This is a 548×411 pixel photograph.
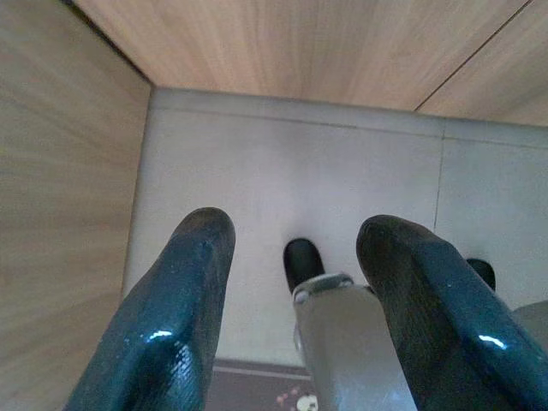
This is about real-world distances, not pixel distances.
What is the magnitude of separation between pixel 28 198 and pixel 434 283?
469 mm

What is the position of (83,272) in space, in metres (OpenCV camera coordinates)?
(-0.298, 0.107, 0.530)

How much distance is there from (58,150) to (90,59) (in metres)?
0.138

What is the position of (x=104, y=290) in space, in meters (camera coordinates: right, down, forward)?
(-0.297, 0.150, 0.592)

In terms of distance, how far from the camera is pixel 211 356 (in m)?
0.071

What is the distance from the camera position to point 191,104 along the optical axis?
0.684m

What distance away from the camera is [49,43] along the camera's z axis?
404 mm

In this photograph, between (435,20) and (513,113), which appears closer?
(435,20)

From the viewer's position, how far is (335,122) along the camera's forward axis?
670mm

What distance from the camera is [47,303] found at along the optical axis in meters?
0.459

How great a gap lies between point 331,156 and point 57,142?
0.448m

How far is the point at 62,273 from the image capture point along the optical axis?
481 mm

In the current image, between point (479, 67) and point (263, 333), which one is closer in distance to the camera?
point (479, 67)

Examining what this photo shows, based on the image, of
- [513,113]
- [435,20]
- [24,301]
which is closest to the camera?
[435,20]

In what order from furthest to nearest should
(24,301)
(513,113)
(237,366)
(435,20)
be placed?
(237,366)
(513,113)
(24,301)
(435,20)

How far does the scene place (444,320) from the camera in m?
0.061

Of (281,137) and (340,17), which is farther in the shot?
(281,137)

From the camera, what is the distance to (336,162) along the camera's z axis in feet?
2.186

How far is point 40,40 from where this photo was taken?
393mm

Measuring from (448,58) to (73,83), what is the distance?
0.487m

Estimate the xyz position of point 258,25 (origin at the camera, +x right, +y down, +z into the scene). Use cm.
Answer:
(-2.3, -21.7, 41.8)

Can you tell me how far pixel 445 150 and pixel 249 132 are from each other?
379mm

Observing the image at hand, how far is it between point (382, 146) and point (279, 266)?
11.95 inches
